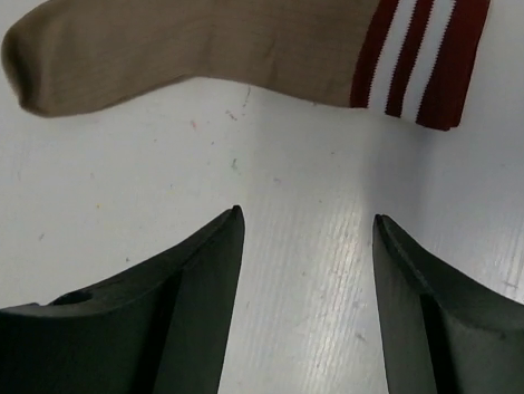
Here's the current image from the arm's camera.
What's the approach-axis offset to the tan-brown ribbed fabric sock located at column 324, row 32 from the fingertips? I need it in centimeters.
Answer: 13.7
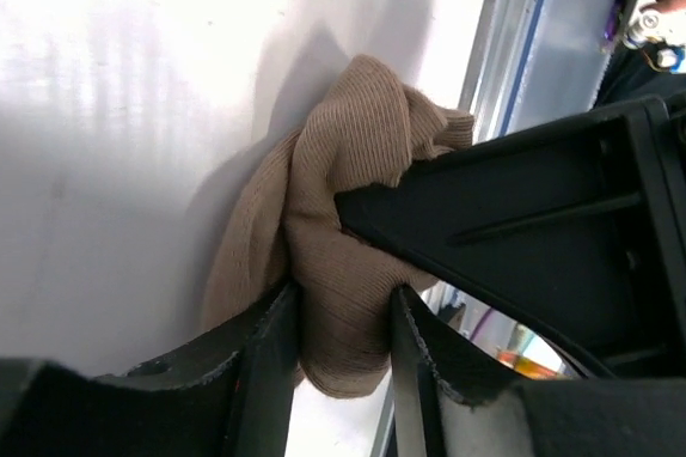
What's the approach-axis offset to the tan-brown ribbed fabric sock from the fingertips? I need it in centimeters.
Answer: 1.5
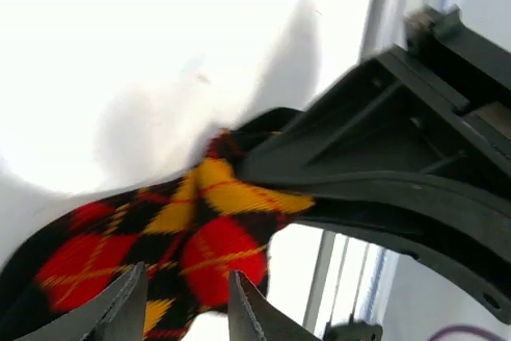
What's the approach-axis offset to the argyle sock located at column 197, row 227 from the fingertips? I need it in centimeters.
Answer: 3.4
